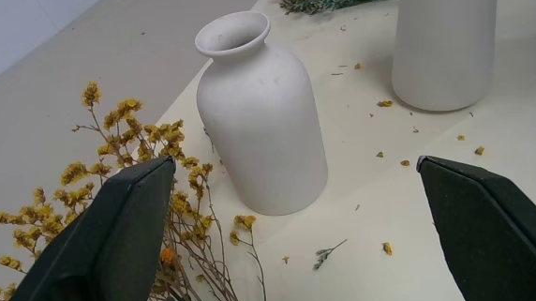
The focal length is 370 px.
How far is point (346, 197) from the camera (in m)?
0.28
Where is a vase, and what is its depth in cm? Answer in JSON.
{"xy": [256, 103], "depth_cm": 21.7}
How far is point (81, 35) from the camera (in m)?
0.65
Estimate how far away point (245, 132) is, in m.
0.23
